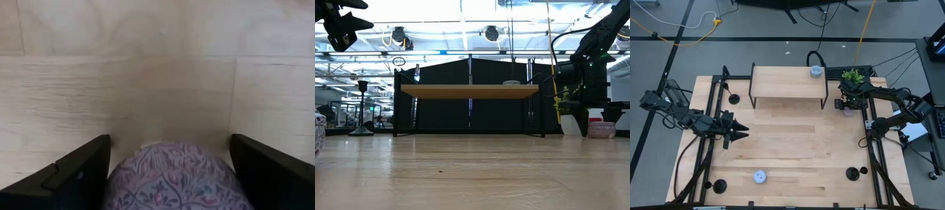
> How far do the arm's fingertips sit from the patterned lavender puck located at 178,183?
1.3 inches.
